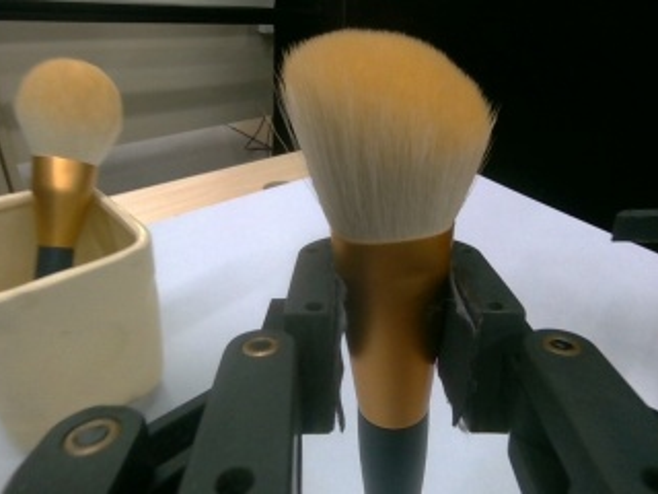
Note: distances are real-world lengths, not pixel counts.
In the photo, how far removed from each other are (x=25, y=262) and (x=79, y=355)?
2.88 inches

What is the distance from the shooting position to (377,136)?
2.80 inches

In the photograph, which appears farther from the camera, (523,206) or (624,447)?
(523,206)

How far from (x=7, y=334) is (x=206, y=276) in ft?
0.619

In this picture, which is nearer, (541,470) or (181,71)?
(541,470)

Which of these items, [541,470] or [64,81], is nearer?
[541,470]

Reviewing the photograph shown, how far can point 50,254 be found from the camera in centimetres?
23.0

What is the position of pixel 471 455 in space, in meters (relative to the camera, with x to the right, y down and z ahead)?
(0.087, 0.126, 0.266)

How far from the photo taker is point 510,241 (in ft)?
1.597

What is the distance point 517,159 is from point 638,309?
0.709 m

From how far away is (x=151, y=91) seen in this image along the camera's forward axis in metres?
1.525

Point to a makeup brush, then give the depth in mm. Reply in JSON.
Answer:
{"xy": [387, 256], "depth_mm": 79}

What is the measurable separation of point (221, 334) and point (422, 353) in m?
0.252

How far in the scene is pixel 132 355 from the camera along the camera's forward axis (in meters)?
0.241

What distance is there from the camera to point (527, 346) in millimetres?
68

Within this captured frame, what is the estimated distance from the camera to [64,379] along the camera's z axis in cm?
21.5

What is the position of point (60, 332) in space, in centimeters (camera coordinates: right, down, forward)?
(-11.9, 3.8, 20.1)

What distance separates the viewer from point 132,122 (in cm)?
153.6
